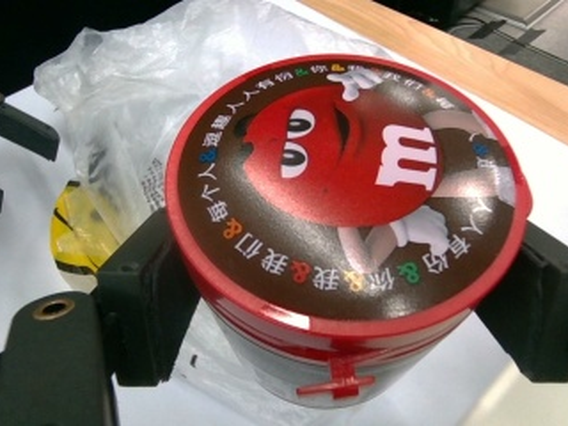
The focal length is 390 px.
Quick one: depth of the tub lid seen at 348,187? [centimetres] The camera is 7.0 cm from the tub lid seen at 348,187.
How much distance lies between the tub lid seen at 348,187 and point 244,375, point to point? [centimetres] 19.0 cm or so.
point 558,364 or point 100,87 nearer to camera That's point 558,364.
